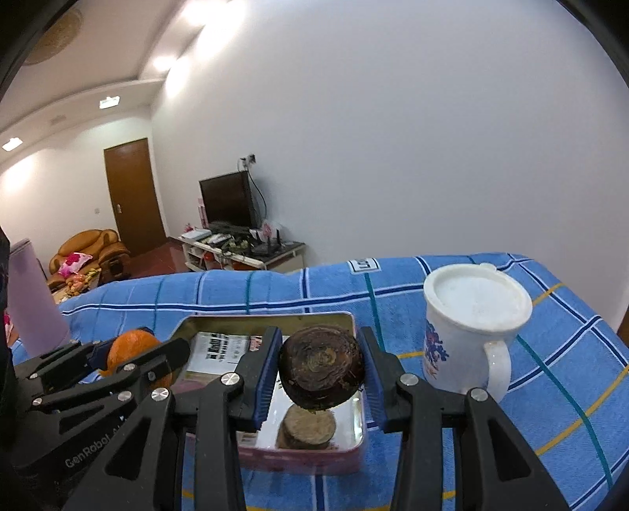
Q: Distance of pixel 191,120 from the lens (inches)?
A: 79.7 in
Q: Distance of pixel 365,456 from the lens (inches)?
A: 5.7 in
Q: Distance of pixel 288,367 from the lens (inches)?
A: 3.9 in
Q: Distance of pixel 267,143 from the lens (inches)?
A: 58.5 in
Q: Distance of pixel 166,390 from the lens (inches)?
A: 2.6 in
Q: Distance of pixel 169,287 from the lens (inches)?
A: 12.6 in
